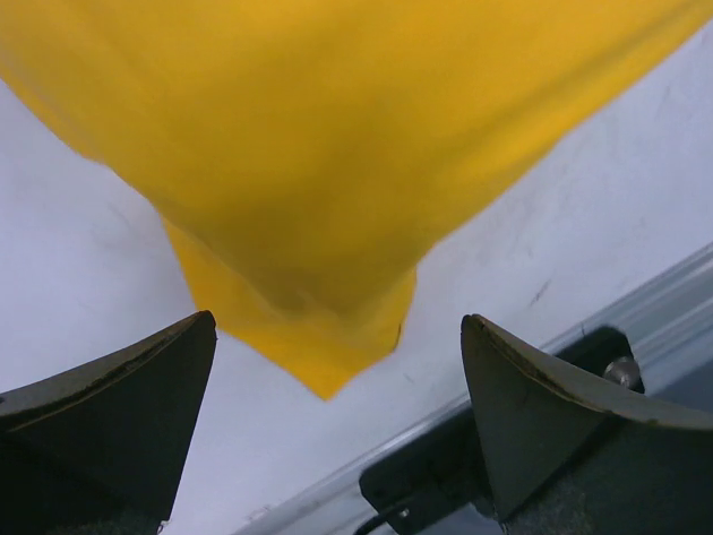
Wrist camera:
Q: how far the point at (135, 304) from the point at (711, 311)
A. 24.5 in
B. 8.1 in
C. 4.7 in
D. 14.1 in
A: D
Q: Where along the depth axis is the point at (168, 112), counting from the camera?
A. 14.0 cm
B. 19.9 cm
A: B
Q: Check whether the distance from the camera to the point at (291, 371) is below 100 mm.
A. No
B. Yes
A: A
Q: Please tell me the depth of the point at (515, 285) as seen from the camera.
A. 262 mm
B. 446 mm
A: A
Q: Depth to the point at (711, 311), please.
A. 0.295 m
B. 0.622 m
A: A
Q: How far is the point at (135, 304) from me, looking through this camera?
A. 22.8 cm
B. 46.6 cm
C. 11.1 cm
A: A
